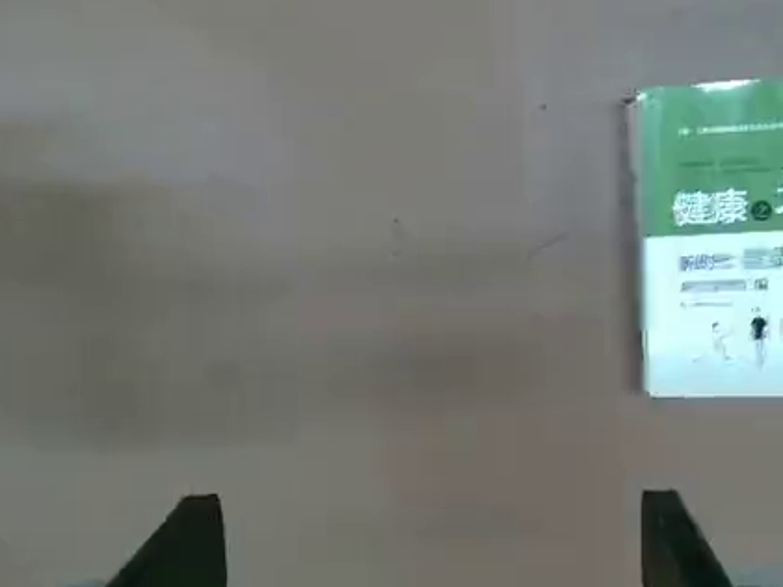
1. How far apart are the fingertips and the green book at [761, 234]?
It measures 17in.
